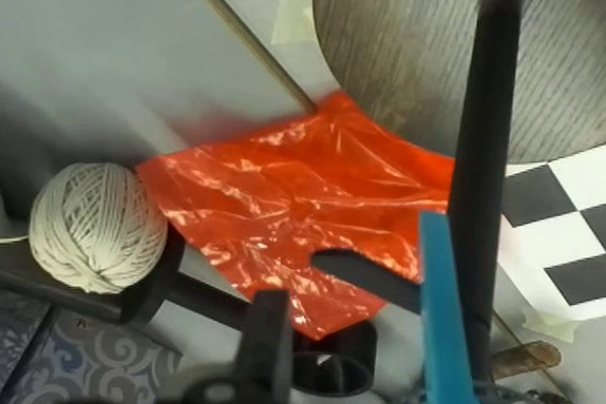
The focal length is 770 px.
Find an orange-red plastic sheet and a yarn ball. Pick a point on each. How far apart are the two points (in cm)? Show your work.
Orange-red plastic sheet: pixel (292, 191), depth ≈ 42.7 cm
Yarn ball: pixel (95, 226), depth ≈ 43.7 cm
Difference in the image plane ≈ 11.4 cm
Depth difference = 43.7 - 42.7 = 1.0 cm
Straight-line distance = √(difference in the image plane² + depth difference²) = √(11.4² + 1.0²) = 11.4 cm
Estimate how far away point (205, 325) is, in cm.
59.4
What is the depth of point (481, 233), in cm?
25.2
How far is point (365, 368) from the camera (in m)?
0.530
